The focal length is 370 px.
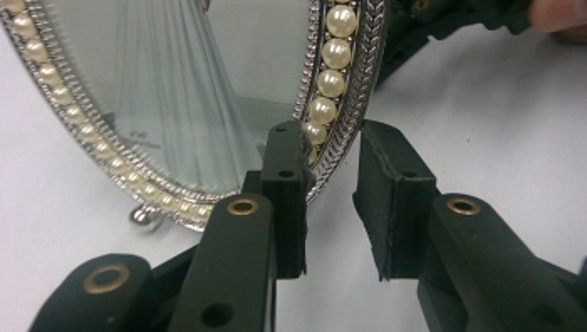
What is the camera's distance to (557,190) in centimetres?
14.2

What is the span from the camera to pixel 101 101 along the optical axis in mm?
142

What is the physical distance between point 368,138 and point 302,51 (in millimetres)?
32

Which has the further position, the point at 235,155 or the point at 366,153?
the point at 235,155

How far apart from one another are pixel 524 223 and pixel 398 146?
0.267 ft

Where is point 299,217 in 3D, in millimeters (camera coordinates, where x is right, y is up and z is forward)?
(1, -12, 82)

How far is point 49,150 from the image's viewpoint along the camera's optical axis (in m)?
0.204

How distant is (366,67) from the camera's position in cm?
10.1

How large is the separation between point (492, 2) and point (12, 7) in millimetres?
169

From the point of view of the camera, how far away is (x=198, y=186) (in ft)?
0.486

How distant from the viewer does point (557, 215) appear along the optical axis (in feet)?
0.447

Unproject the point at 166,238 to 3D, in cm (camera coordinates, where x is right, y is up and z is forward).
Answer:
(-5.4, -3.1, 15.8)

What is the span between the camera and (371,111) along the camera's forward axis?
18.4 centimetres

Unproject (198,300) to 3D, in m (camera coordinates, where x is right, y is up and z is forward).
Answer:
(-0.014, -0.020, 0.053)

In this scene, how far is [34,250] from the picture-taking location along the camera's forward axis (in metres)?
0.166

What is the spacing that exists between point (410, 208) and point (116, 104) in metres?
0.116

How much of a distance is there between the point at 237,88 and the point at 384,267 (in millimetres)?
72

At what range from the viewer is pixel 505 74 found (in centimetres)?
18.5

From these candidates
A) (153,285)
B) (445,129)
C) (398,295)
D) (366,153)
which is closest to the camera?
(153,285)

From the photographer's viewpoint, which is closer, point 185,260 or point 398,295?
point 185,260

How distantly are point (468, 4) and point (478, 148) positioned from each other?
0.061m

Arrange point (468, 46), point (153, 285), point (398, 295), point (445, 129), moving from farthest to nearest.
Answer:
point (468, 46), point (445, 129), point (398, 295), point (153, 285)
